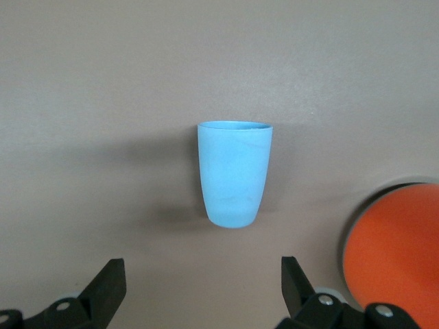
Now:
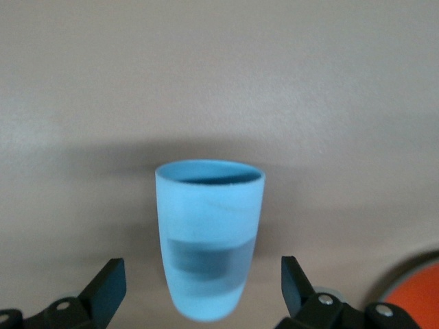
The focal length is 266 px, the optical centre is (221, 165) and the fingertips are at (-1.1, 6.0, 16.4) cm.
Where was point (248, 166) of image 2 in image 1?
[261, 123]
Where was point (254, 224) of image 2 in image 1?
[266, 158]
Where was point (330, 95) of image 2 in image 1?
[319, 71]
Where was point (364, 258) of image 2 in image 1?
[346, 192]
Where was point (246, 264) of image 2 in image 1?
[261, 186]
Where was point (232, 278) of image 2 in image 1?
[252, 195]
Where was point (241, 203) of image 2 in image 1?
[257, 142]
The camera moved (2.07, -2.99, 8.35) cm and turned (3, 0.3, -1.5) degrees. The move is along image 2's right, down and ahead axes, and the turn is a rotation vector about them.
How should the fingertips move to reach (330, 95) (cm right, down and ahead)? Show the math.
Match in image 1: (319, 71)
Lens distortion: small
Without the rotation = (319, 71) rotated by (-3, -0.3, 1.5) degrees = (318, 89)
Parallax in x = 318 - 330 = -12 px
Pixels from centre = 318 - 221 = 97 px
Depth = (focal length · move right - pixels from centre · move ahead) / parallax = (266 · 2.07 - 97 · 8.35) / (-12) = (550.62 - 809.95) / (-12) = -259.33 / (-12) = 21.6 cm
Right of the camera = (x - centre x) · depth / focal length = (330 - 221) · 21.6 / 266 = 8.9 cm
Down from the camera = (y - centre y) · depth / focal length = (95 - 165) · 21.6 / 266 = -5.7 cm
Offset = (right, down, depth) - fingertips = (8.9, -5.7, 21.6) - (-1.1, 6.0, 16.4) = (10.0, -11.7, 5.2) cm
Is that point where the fingertips would close? no
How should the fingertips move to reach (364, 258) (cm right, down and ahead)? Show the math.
Match in image 1: (346, 192)
Lens distortion: small
Without the rotation = (346, 192) rotated by (-3, -0.3, 1.5) degrees = (344, 209)
Parallax in y = 209 - 258 = -49 px
Pixels from centre = 209 - 165 = 44 px
Depth = (focal length · move down - pixels from centre · move ahead) / parallax = (266 · (-2.99) - 44 · 8.35) / (-49) = (-795.34 - 367.4) / (-49) = -1162.74 / (-49) = 23.7 cm
Right of the camera ≈ 12.9 cm
Down from the camera ≈ 8.4 cm
Offset = (right, down, depth) - fingertips = (12.9, 8.4, 23.7) - (-1.1, 6.0, 16.4) = (14.0, 2.4, 7.3) cm
Is that point where the fingertips would close? no
